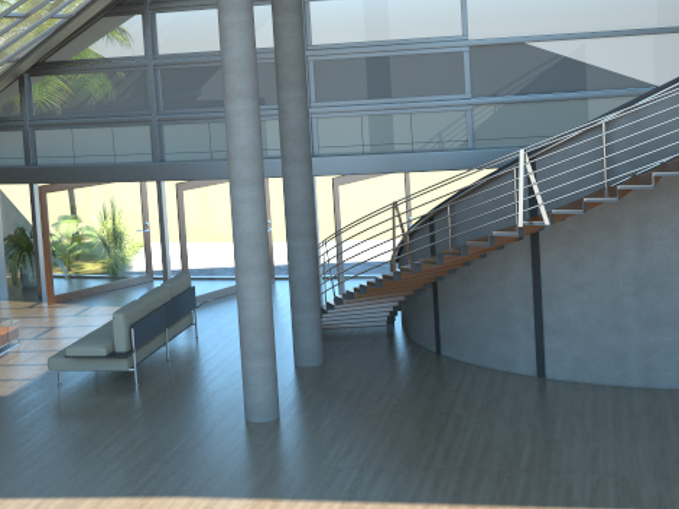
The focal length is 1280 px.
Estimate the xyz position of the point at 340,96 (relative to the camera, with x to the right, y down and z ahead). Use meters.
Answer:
(0.01, -2.42, 19.52)

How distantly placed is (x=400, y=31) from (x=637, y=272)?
6529mm

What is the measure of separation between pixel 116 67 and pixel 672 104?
9.74 m

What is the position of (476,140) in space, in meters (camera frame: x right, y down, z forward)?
(2.05, -1.71, 19.35)

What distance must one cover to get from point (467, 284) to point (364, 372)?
1.64m

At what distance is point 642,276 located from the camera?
14.2 m

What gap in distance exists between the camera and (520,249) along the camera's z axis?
1495cm

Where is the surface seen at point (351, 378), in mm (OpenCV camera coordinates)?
(140, 1466, 15485)

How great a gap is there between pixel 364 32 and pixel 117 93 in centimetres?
420

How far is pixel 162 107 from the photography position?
2023 centimetres

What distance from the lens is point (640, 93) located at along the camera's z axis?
749 inches

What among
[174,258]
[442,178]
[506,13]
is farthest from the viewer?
[442,178]

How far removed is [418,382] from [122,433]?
140 inches

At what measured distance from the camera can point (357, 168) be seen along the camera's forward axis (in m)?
19.4

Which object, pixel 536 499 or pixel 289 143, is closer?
pixel 536 499

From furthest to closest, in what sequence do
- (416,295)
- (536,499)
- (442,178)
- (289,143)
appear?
(442,178)
(416,295)
(289,143)
(536,499)

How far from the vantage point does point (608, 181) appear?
46.6 ft

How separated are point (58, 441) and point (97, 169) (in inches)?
304

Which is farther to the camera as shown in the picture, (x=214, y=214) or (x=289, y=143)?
(x=214, y=214)

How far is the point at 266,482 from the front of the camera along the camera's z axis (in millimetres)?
12011

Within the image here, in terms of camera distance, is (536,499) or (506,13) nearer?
(536,499)

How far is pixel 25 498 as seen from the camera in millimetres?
11885

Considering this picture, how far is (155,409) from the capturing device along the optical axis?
573 inches
